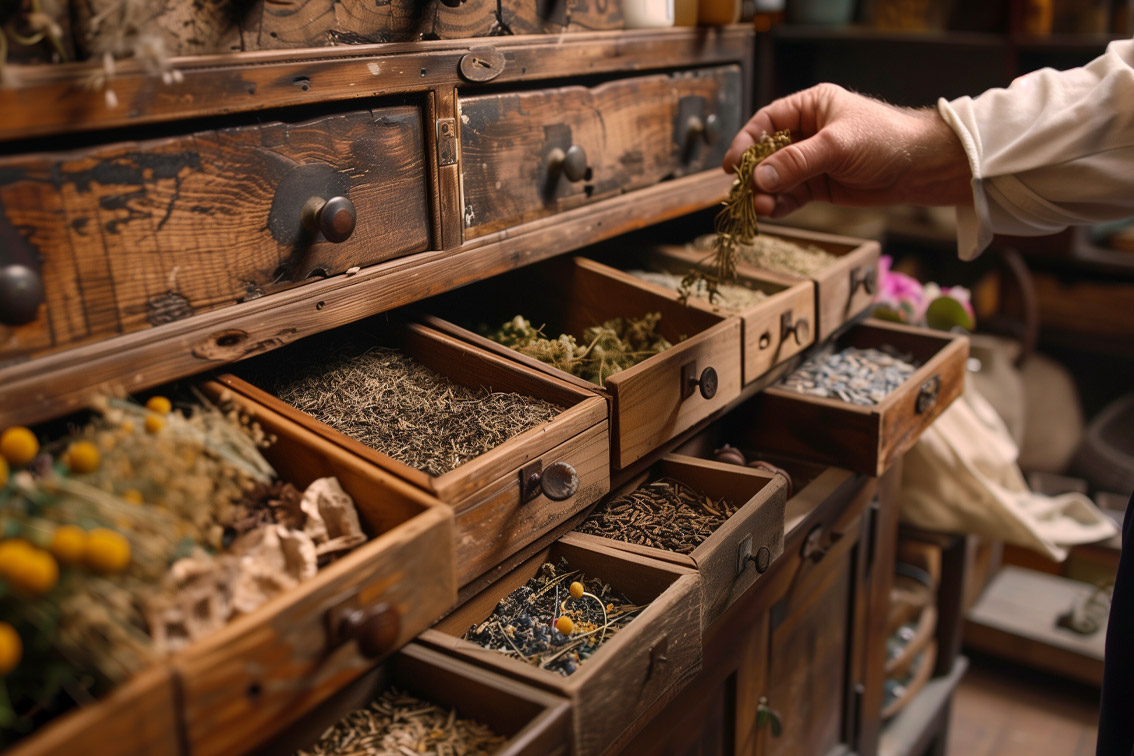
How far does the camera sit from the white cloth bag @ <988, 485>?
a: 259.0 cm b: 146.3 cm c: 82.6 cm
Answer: b
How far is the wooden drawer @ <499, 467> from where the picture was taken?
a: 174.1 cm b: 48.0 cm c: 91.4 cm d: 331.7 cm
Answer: c
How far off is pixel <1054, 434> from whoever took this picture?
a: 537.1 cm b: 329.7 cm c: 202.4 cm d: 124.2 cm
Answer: c
